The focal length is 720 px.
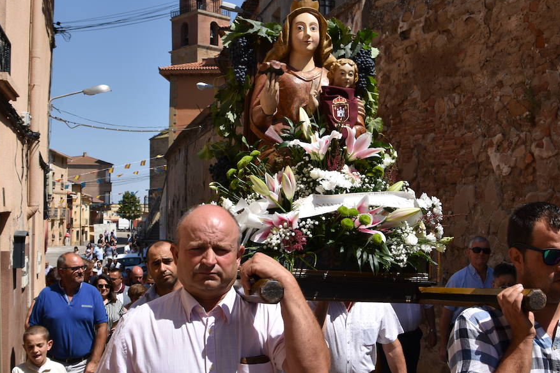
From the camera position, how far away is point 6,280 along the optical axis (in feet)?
25.5

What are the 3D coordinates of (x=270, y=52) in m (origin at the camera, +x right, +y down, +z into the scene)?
(-0.07, -0.91, 4.83)

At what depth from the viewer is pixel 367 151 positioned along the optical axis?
3640 millimetres

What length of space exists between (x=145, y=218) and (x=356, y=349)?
2646 inches

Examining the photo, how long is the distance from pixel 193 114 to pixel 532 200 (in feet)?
124

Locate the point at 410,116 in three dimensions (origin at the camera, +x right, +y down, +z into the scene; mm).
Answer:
(1621, -868, 8800)

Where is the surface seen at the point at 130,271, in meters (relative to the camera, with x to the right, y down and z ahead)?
(-1.99, 1.13, 9.68)

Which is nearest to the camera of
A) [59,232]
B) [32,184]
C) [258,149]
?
[258,149]

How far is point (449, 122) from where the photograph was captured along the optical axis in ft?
26.4

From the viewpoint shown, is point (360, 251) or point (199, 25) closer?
point (360, 251)

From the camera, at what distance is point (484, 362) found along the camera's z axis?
8.32ft

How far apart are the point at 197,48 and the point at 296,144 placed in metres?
52.7

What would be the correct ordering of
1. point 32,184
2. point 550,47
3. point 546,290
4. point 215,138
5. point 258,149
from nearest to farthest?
point 546,290
point 258,149
point 550,47
point 32,184
point 215,138

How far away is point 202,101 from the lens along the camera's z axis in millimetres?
42047

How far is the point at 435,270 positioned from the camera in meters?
5.96

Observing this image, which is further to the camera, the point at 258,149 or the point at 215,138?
the point at 215,138

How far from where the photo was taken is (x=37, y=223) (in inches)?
478

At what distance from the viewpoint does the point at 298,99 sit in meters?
4.41

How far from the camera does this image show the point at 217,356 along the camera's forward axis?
249cm

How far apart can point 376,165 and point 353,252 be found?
0.84 m

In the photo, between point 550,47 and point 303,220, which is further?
point 550,47

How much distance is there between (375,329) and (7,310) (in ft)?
14.9

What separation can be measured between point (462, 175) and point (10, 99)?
4900mm
